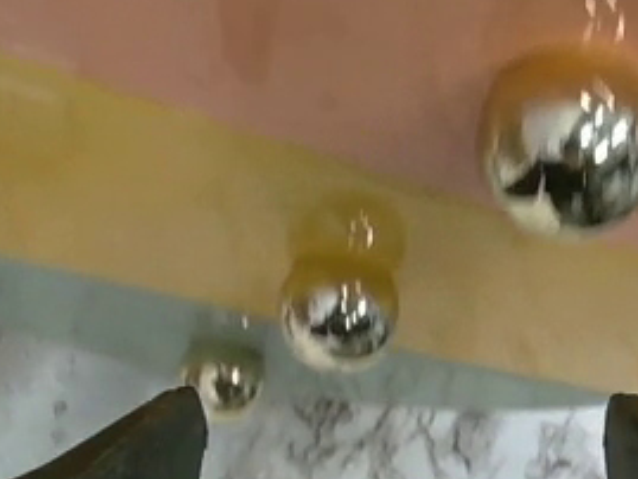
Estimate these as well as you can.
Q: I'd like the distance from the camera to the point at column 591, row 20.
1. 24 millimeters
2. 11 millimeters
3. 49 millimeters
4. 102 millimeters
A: 4
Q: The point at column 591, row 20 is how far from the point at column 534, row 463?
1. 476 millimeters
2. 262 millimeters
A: 2
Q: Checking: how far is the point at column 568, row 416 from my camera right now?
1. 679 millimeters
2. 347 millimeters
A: 2
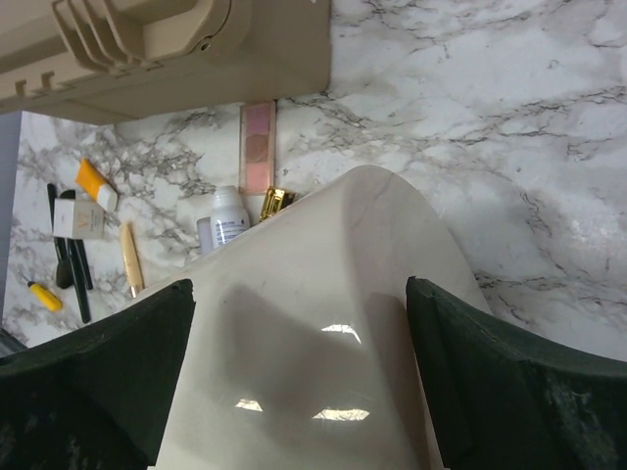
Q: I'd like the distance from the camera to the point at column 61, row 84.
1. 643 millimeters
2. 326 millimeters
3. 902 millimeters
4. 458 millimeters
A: 2
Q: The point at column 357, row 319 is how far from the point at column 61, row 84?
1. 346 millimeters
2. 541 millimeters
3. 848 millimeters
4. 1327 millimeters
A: 1
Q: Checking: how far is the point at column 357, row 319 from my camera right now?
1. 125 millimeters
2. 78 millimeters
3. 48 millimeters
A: 1
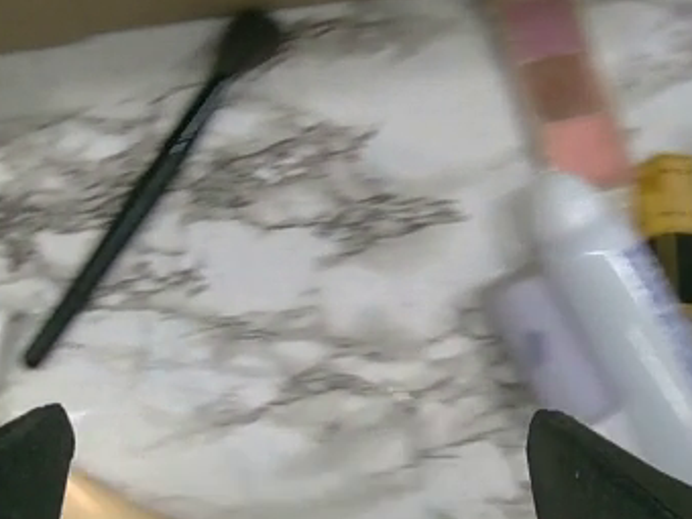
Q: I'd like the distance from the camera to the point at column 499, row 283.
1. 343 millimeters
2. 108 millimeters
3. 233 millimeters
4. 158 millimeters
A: 1
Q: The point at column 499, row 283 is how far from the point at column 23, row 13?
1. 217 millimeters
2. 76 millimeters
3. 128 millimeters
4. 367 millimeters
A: 1
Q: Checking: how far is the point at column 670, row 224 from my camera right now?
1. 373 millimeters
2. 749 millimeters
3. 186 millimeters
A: 1
